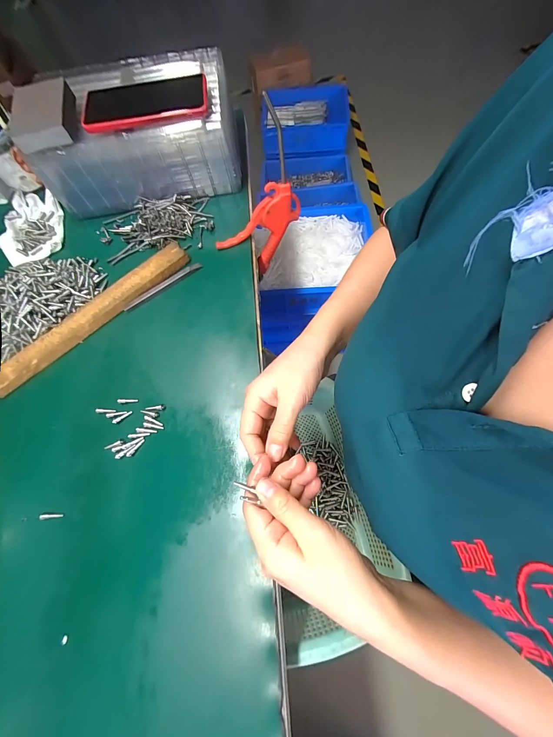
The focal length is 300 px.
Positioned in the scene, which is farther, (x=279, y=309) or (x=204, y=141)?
(x=279, y=309)

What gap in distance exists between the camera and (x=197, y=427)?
0.349m

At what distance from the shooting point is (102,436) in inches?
13.84

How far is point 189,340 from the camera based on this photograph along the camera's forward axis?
0.387 metres

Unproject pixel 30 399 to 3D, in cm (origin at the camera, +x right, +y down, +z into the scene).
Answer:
(-30.4, 3.8, 37.1)

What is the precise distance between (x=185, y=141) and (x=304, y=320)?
1.908ft

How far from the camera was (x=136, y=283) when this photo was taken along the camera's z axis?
0.408 meters

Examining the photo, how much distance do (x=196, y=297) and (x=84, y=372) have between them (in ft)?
0.567

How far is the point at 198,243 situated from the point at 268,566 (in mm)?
408

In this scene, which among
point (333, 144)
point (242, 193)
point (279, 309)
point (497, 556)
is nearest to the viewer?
point (497, 556)

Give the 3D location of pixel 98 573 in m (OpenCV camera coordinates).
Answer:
(-0.181, 0.208, 0.304)

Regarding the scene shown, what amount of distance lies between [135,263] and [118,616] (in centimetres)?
42.7

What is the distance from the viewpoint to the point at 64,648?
28.5cm

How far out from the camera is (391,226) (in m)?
0.330

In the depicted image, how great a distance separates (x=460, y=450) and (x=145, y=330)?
1.214 feet

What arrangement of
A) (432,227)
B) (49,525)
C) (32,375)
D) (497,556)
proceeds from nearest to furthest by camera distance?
(497,556) → (432,227) → (49,525) → (32,375)

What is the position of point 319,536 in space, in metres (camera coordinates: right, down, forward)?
(0.030, 0.117, 0.209)

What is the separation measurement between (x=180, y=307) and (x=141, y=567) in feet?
0.990

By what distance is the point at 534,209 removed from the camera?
0.132m

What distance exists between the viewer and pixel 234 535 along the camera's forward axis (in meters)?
0.305

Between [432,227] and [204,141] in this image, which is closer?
[432,227]

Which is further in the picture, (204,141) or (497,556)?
(204,141)

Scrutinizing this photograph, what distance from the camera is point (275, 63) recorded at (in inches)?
51.27
